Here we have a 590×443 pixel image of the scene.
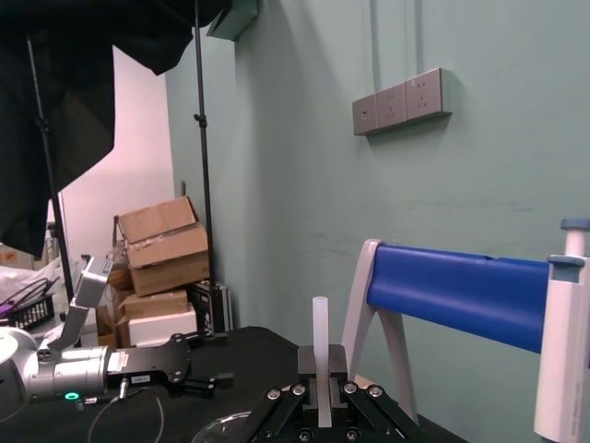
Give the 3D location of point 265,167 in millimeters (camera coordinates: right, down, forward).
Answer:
(-127, -232, 1411)

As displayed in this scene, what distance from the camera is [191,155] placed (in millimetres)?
2228

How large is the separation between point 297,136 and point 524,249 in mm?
778

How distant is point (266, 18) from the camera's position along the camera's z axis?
1.30 meters

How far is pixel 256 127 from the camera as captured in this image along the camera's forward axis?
1.44 metres

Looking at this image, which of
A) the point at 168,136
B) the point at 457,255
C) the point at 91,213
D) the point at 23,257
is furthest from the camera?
the point at 168,136

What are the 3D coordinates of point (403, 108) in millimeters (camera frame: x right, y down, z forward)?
(229, -260, 791)

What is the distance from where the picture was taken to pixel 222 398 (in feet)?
1.97

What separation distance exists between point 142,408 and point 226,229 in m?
1.28

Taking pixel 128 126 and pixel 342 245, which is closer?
pixel 342 245

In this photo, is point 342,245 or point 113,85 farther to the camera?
point 113,85

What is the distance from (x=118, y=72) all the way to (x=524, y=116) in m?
2.54

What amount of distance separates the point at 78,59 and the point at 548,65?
1.31 meters

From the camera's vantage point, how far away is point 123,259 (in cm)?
204.2

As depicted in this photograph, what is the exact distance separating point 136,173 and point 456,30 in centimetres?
228.0

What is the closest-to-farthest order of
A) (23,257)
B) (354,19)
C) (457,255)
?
(457,255) → (354,19) → (23,257)

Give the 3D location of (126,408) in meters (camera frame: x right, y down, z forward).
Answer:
(-0.277, 0.291, 0.579)

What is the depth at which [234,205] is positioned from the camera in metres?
1.70

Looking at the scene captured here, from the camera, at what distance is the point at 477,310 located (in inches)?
12.22

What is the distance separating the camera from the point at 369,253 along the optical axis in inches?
16.35

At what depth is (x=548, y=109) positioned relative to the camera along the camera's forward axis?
1.933ft

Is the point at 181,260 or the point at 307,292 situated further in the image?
the point at 181,260

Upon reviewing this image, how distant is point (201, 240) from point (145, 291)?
36.9cm
